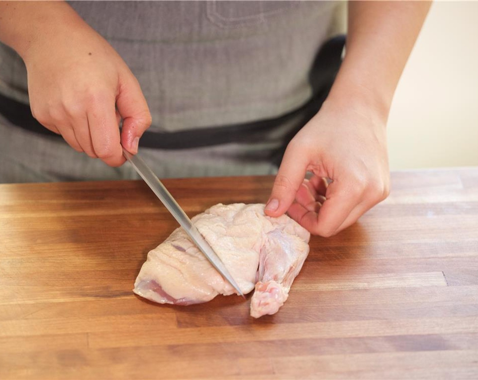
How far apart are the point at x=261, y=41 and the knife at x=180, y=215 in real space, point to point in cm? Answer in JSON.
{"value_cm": 25.1}
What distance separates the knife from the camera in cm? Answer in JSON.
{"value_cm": 79.4}
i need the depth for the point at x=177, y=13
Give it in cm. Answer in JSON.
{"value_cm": 91.0}
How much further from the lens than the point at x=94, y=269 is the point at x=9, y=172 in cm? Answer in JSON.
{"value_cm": 17.4}
